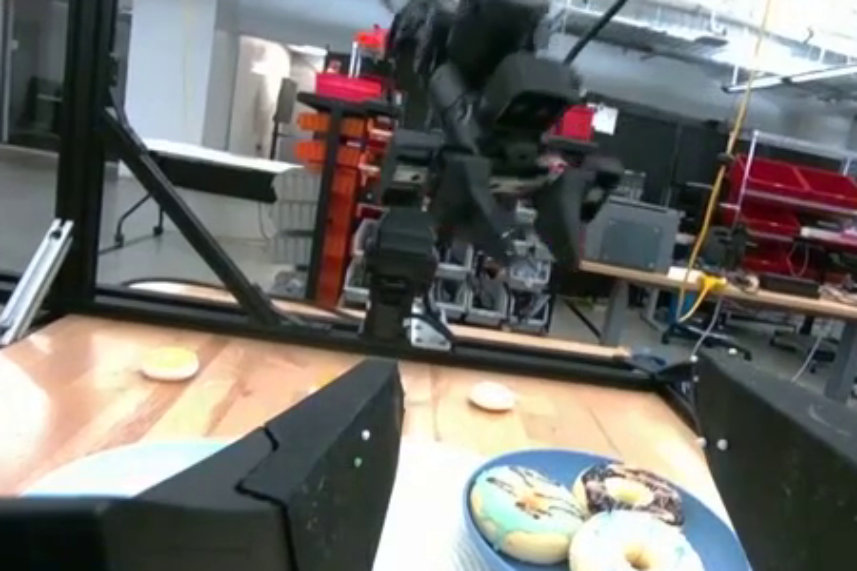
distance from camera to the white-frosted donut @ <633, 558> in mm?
I'd estimate 375 mm.
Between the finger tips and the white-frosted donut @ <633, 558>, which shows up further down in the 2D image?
The white-frosted donut @ <633, 558> is further down in the 2D image.
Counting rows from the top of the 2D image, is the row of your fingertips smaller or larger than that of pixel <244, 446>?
The row number is smaller for the fingertips.
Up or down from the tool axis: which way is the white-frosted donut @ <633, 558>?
To aim directly at the white-frosted donut @ <633, 558>, the end effector must shift, in its own frame, down.
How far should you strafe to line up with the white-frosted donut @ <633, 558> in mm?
77 mm right, more or less.
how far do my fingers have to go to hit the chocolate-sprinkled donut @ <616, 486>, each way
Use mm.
Looks like 85 mm right, 261 mm down and 280 mm forward.
